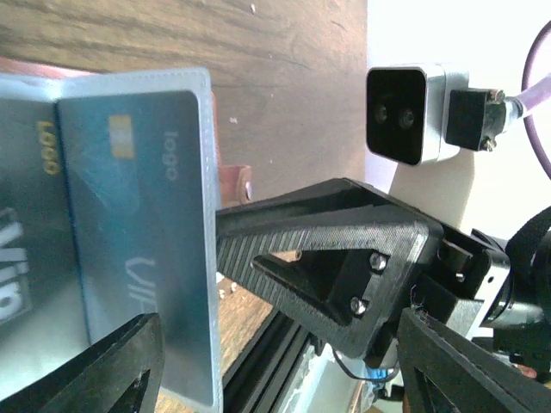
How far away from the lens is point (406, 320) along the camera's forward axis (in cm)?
9.6

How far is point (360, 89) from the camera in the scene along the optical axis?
1.826ft

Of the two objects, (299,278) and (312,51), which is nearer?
(299,278)

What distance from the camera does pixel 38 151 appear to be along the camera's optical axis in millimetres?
94

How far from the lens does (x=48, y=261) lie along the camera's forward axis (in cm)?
10.0

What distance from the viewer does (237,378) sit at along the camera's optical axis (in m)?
0.24

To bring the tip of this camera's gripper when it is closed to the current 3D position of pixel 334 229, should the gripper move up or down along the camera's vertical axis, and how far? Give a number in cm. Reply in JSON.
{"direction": "up", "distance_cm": 2.7}

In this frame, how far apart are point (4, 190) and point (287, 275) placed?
3.93 inches

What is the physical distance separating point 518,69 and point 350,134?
12.56 inches

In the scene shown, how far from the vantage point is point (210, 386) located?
95mm

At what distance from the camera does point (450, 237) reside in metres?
0.14

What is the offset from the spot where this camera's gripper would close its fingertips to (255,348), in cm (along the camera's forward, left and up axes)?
(16.7, 1.9, -7.4)

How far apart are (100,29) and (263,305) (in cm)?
21.0

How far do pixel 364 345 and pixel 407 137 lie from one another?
90 millimetres

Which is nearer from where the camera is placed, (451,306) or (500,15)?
(451,306)

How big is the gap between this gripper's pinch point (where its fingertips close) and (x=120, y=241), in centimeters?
5.3

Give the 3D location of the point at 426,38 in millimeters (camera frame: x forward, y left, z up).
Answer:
(594, -263, 305)

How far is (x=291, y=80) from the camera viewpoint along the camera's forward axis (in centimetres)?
28.6

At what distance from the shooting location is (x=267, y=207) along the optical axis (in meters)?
0.15

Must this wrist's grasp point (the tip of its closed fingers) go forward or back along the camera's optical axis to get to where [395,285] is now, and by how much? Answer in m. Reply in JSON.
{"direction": "forward", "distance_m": 0.038}

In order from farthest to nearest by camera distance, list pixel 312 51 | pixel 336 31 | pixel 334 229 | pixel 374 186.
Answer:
pixel 374 186, pixel 336 31, pixel 312 51, pixel 334 229

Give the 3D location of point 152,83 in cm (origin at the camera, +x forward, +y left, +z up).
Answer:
(8.3, 3.1, 3.2)

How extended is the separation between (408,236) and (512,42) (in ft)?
2.01

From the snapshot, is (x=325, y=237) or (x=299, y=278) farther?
(x=299, y=278)

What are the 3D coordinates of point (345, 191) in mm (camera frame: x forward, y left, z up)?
(161, -32, 9)

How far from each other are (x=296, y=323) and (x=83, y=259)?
266 mm

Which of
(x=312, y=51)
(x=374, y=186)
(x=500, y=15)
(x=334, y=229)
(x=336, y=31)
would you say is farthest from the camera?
(x=374, y=186)
